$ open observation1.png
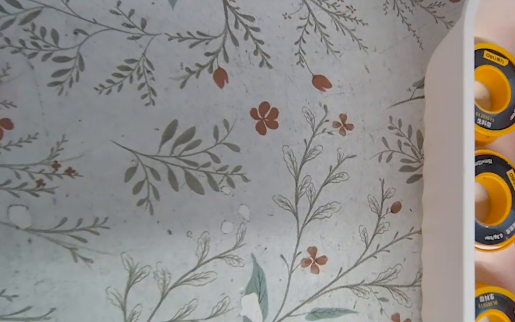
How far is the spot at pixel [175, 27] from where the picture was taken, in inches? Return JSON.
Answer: {"answer_in": 9.1}
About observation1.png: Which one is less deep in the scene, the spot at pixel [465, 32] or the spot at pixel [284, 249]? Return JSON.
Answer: {"answer": "spot at pixel [465, 32]"}
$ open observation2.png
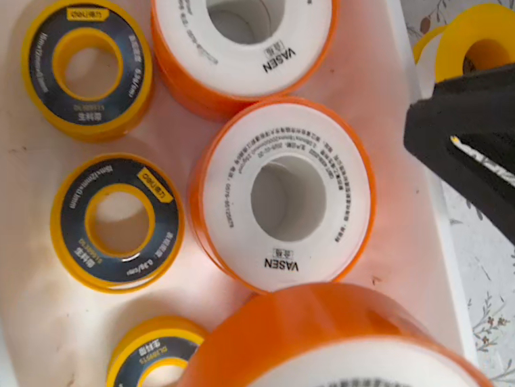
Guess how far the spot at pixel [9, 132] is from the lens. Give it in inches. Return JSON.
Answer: {"answer_in": 7.7}
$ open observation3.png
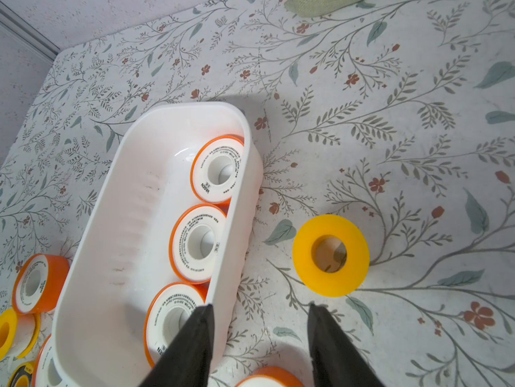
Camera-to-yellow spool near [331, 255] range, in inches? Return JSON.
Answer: {"answer_in": 8.1}
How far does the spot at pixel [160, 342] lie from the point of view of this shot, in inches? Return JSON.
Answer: {"answer_in": 8.4}
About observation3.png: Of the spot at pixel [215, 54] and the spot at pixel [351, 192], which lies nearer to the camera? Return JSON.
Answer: {"answer": "spot at pixel [351, 192]"}
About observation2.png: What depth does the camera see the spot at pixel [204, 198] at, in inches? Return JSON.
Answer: {"answer_in": 6.9}
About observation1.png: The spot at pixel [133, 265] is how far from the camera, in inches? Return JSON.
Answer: {"answer_in": 8.1}
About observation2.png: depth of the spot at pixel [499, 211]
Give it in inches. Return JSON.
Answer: {"answer_in": 5.6}
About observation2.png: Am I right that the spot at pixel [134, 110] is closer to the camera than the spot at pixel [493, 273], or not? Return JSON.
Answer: {"answer": true}
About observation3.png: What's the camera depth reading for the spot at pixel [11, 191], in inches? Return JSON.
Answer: {"answer_in": 18.4}
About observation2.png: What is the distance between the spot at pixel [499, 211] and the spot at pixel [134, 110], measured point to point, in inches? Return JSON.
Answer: {"answer_in": 5.8}
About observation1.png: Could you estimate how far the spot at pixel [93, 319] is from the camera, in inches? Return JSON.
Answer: {"answer_in": 7.9}
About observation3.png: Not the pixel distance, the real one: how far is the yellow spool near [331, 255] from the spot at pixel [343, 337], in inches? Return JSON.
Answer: {"answer_in": 5.2}
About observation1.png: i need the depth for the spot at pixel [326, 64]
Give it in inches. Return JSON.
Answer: {"answer_in": 9.1}
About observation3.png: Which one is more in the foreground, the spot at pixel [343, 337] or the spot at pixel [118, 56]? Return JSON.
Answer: {"answer": "spot at pixel [343, 337]"}
